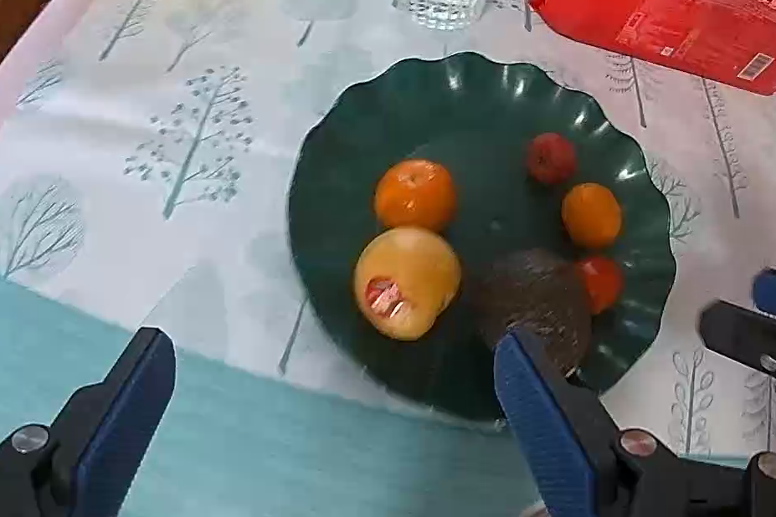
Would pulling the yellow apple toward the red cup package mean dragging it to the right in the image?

yes

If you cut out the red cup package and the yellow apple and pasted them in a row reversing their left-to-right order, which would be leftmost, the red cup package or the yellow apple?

the red cup package

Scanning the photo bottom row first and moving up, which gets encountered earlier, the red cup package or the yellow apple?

the yellow apple

